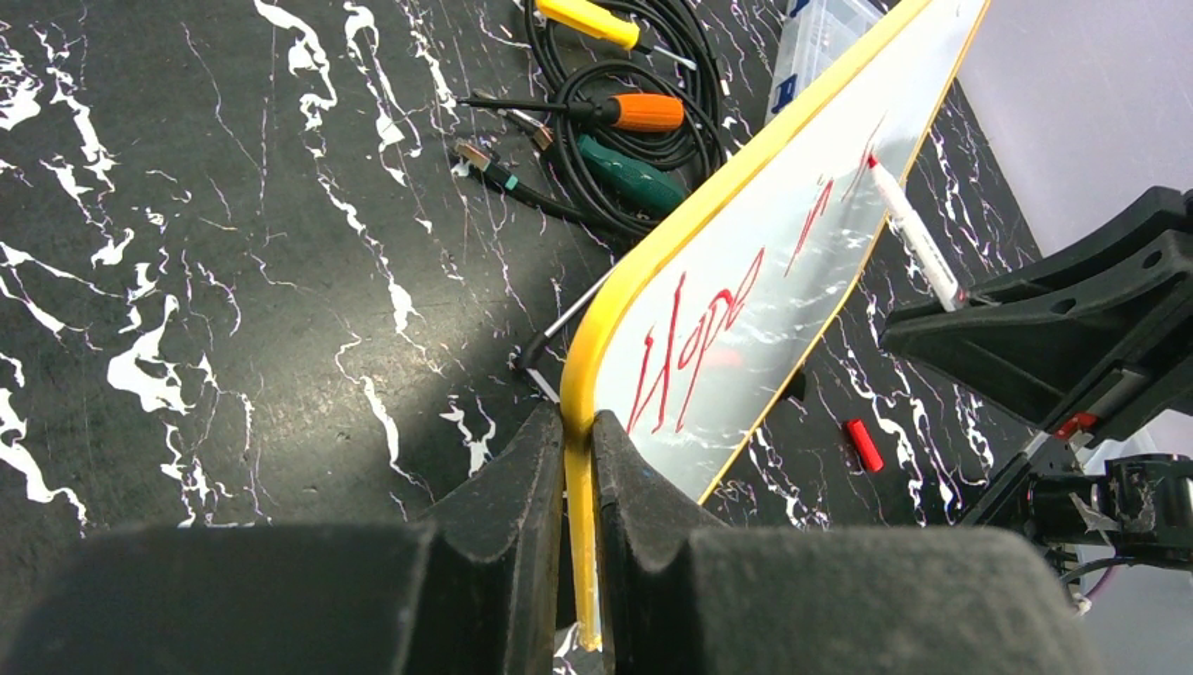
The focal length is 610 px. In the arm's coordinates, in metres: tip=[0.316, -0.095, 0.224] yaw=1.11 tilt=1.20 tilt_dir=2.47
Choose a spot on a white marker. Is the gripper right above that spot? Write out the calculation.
White marker: pixel (909, 228)
Going straight down, the gripper lands at: (397, 469)
Gap right in the picture: about 0.182 m
Gap up in the picture: about 0.103 m
Picture right, in the arm's axes = (cos(yaw), sin(yaw)) = (cos(1.11), sin(1.11)) = (0.445, 0.896)
Picture up, in the arm's axes = (-sin(yaw), cos(yaw)) = (-0.896, 0.445)
Move = gap right * picture right + gap up * picture up = 0.182 * (0.445, 0.896) + 0.103 * (-0.896, 0.445) = (-0.011, 0.209) m
New position = tip + move = (0.316, -0.095) + (-0.011, 0.209) = (0.305, 0.114) m
Length of the move = sqrt((-0.011)^2 + 0.209^2) = 0.209 m
Lined up (within 0.02 m)? 0.209 >= 0.02, so no
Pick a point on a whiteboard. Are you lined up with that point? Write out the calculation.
Whiteboard: pixel (718, 301)
Going straight down, the gripper lands at: (397, 469)
Gap right in the picture: about 0.047 m
Gap up in the picture: about 0.038 m
Picture right, in the arm's axes = (cos(yaw), sin(yaw)) = (cos(1.11), sin(1.11)) = (0.445, 0.896)
Picture up, in the arm's axes = (-sin(yaw), cos(yaw)) = (-0.896, 0.445)
Move = gap right * picture right + gap up * picture up = 0.047 * (0.445, 0.896) + 0.038 * (-0.896, 0.445) = (-0.013, 0.059) m
New position = tip + move = (0.316, -0.095) + (-0.013, 0.059) = (0.303, -0.036) m
Length of the move = sqrt((-0.013)^2 + 0.059^2) = 0.060 m
Lined up (within 0.02 m)? 0.060 >= 0.02, so no
